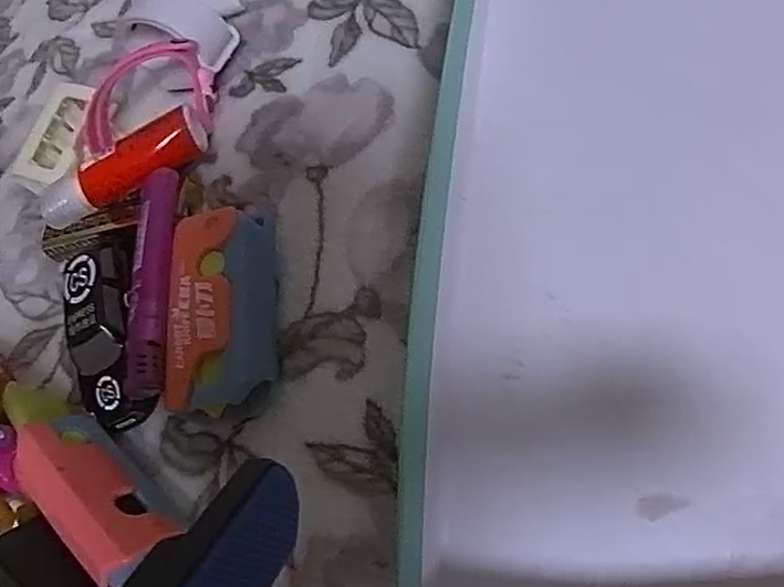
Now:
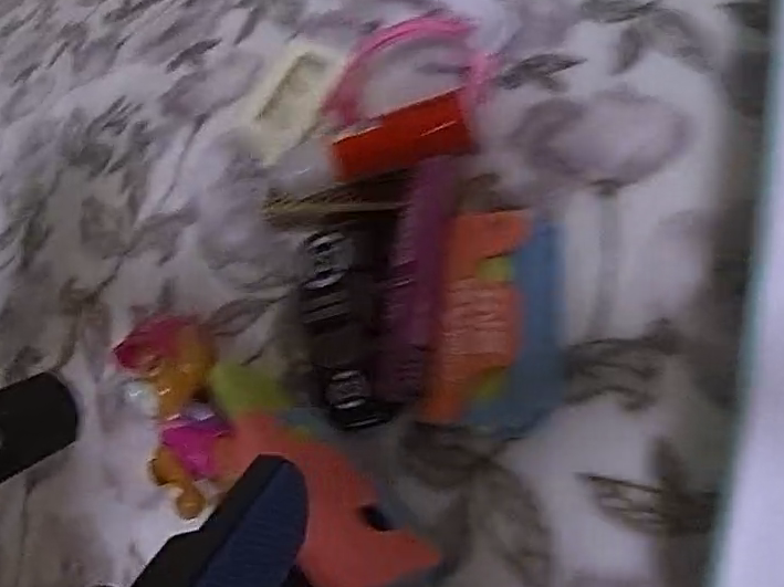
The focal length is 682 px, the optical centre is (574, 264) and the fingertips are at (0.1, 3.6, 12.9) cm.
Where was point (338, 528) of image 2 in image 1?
[100, 516]
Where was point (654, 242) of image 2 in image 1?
[358, 216]
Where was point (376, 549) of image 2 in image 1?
[129, 532]
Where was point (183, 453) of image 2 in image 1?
out of view
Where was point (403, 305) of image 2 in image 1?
[135, 308]
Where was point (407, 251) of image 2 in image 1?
[139, 259]
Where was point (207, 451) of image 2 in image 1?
[9, 468]
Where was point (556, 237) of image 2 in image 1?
[275, 225]
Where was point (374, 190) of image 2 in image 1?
[122, 210]
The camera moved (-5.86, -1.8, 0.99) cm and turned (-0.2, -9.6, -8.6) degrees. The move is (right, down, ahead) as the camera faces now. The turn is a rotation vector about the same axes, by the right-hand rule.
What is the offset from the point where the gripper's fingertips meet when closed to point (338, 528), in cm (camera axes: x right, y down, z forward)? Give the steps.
Match in image 1: (100, 516)
Lens distortion: too large to triangulate
Estimated depth ≈ 16.5 cm
Right of the camera ≈ -6.3 cm
Down from the camera ≈ 7.0 cm
Offset = (right, down, depth) - fingertips = (-6.3, 7.0, 16.5) - (0.1, 3.6, 12.9) = (-6.4, 3.4, 3.6) cm
Would the fingertips close on that exact spot? no
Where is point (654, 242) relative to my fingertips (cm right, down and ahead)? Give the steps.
Match in image 1: (358, 216)
Lens distortion: small
Without the rotation = (358, 216) rotated by (0.2, 9.6, 8.6) degrees = (487, 193)
Parallax in x = 487 - 654 = -167 px
Pixels from centre = 487 - 574 = -87 px
Depth = (focal length × move right - pixels from centre × move ahead) / parallax = (682 × (-5.86) - (-87) × 0.99) / (-167) = (-3996.52 - (-86.13)) / (-167) = -3910.39 / (-167) = 23.4 cm
Right of the camera = (x - centre x) × depth / focal length = (654 - 574) × 23.4 / 682 = 2.7 cm
Down from the camera = (y - centre y) × depth / focal length = (242 - 264) × 23.4 / 682 = -0.8 cm
Offset = (right, down, depth) - fingertips = (2.7, -0.8, 23.4) - (0.1, 3.6, 12.9) = (2.6, -4.4, 10.5) cm
Would the fingertips close on that exact spot? no
